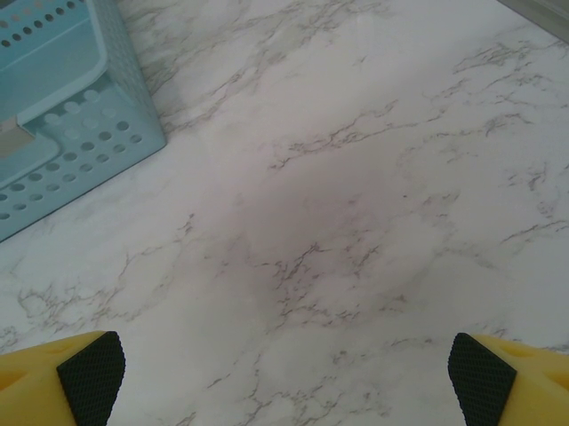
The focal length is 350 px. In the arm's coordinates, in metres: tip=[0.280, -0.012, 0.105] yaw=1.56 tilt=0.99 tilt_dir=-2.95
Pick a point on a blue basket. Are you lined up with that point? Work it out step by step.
Blue basket: pixel (62, 106)
Going straight down, the gripper lands at: (343, 377)
Error right in the image: about -0.144 m
Error up in the image: about 0.145 m
Image right, in the arm's axes = (cos(yaw), sin(yaw)) = (cos(1.56), sin(1.56)) = (0.011, 1.000)
Image up, in the arm's axes = (-sin(yaw), cos(yaw)) = (-1.000, 0.011)
Move = error right * image right + error up * image up = -0.144 * (0.011, 1.000) + 0.145 * (-1.000, 0.011) = (-0.147, -0.142) m
Target = tip + move = (0.280, -0.012) + (-0.147, -0.142) = (0.133, -0.154) m
Distance to move = sqrt((-0.147)^2 + (-0.142)^2) = 0.204 m
Lined up (within 0.02 m)? 0.204 >= 0.02, so no
